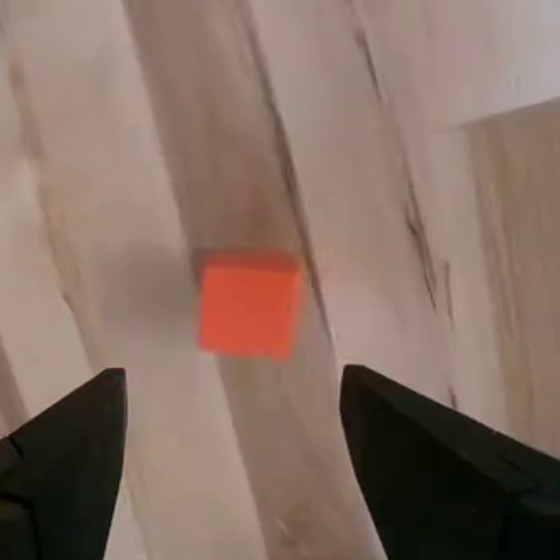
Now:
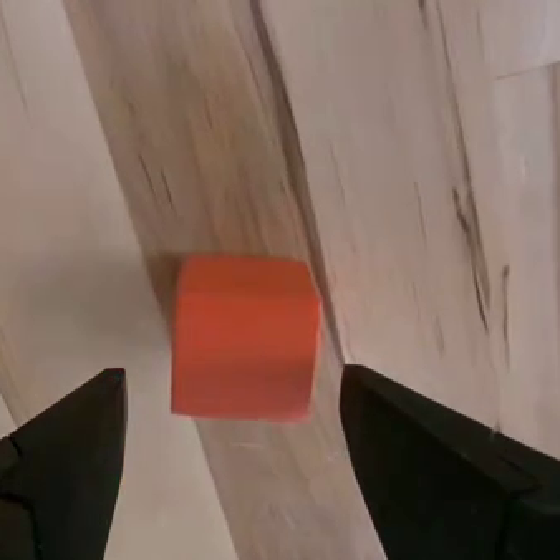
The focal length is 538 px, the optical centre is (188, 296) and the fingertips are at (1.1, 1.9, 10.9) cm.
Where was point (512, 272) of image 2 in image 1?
[452, 267]
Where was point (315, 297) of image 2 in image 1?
[303, 278]
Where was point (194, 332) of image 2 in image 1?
[214, 297]
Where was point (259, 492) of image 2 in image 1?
[264, 429]
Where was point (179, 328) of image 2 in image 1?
[205, 295]
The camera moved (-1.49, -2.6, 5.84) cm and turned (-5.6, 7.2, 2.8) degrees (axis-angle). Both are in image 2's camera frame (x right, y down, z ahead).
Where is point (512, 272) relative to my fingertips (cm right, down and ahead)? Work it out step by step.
Match in image 1: (452, 267)
Lens distortion: small
With the camera's turn undone = (452, 267) rotated by (5.6, -7.2, -2.8) degrees = (372, 206)
Disparity in x = 372 - 512 = -140 px
Pixels from centre = 372 - 188 = 184 px
Depth = (focal length * move right - pixels from centre * move ahead) / disparity = (538 * (-1.49) - 184 * 5.84) / (-140) = (-801.62 - 1074.56) / (-140) = -1876.18 / (-140) = 13.4 cm
Right of the camera = (x - centre x) * depth / focal length = (512 - 188) * 13.4 / 538 = 8.1 cm
Down from the camera = (y - centre y) * depth / focal length = (272 - 296) * 13.4 / 538 = -0.6 cm
Offset = (right, down, depth) - fingertips = (8.1, -0.6, 13.4) - (1.1, 1.9, 10.9) = (7.0, -2.5, 2.5) cm
If I closed now, would that point be between the fingertips? no
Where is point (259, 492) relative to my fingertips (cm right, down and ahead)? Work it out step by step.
Match in image 1: (264, 429)
Lens distortion: small
With the camera's turn undone = (264, 429) rotated by (5.6, -7.2, -2.8) degrees = (200, 371)
Disparity in y = 371 - 492 = -121 px
Pixels from centre = 371 - 296 = 75 px
Depth = (focal length * move down - pixels from centre * move ahead) / disparity = (538 * (-2.6) - 75 * 5.84) / (-121) = (-1398.8 - 438) / (-121) = -1836.8 / (-121) = 15.2 cm
Right of the camera = (x - centre x) * depth / focal length = (259 - 188) * 15.2 / 538 = 2.0 cm
Down from the camera = (y - centre y) * depth / focal length = (492 - 296) * 15.2 / 538 = 5.5 cm
Offset = (right, down, depth) - fingertips = (2.0, 5.5, 15.2) - (1.1, 1.9, 10.9) = (0.9, 3.6, 4.3) cm
If I closed now, would that point be between the fingertips? no
